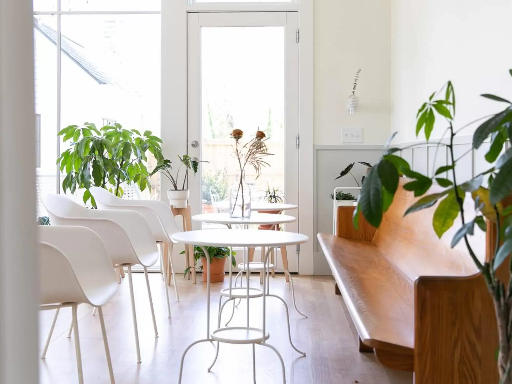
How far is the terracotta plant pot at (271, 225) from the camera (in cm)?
520.7
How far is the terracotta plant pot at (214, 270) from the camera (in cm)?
492.6
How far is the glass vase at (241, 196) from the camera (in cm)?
349.8
